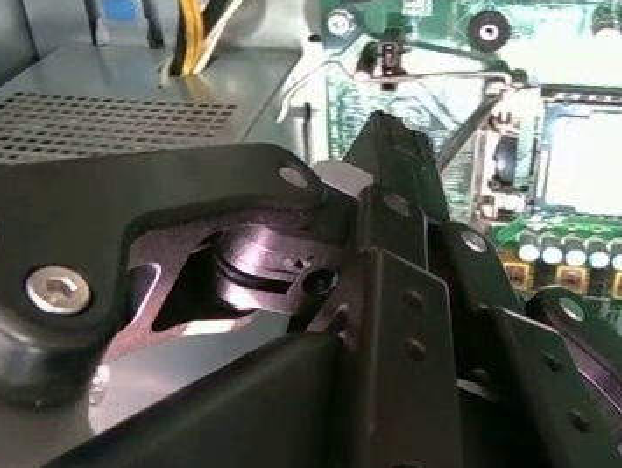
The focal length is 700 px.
distance from the spot at pixel (155, 183) to the spot at pixel (25, 81) (centimeters): 14.4
camera range to the spot at pixel (607, 391) (centimeters): 10.8
estimated depth of the spot at pixel (240, 232) (centimeters): 11.1
the spot at pixel (155, 183) vs the spot at pixel (120, 34) closest: spot at pixel (155, 183)
larger camera distance the spot at pixel (452, 386) or the spot at pixel (25, 81): spot at pixel (25, 81)
